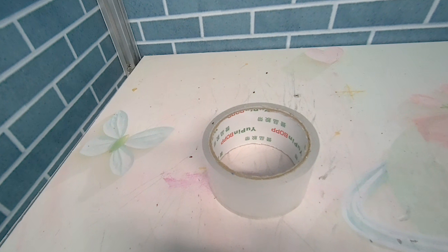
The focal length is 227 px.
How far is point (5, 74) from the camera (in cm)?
27.3
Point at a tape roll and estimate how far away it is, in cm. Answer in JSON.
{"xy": [260, 198], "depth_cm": 17.3}
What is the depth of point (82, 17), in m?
0.382
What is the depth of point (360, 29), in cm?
36.8
